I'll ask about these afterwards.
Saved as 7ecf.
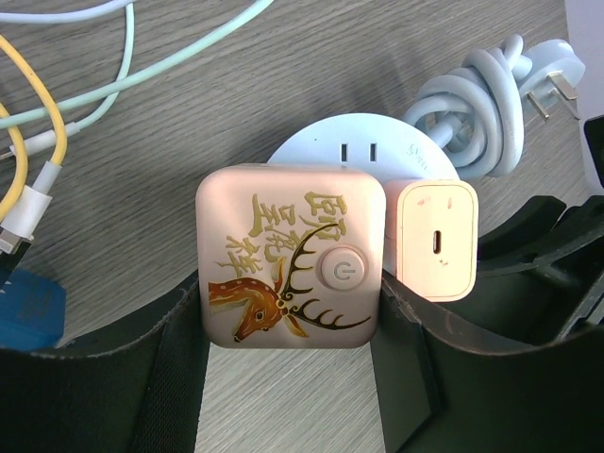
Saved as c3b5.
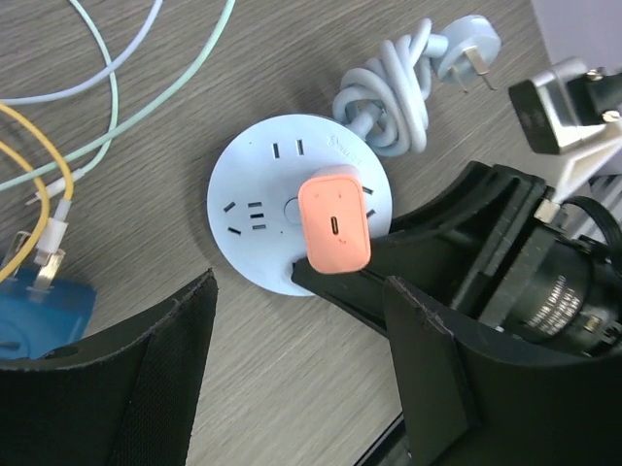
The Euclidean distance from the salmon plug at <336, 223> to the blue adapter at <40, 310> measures 12.2 cm.
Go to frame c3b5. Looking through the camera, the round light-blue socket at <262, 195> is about 20.4 cm away.
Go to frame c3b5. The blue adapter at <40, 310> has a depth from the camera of 14.8 cm.
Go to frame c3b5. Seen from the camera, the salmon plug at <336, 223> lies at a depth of 15.6 cm.
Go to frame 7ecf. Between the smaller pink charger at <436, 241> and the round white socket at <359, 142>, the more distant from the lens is the round white socket.
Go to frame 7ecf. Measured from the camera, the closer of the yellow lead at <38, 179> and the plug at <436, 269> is the yellow lead.
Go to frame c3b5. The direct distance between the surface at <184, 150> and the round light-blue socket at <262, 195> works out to 6.0 cm.
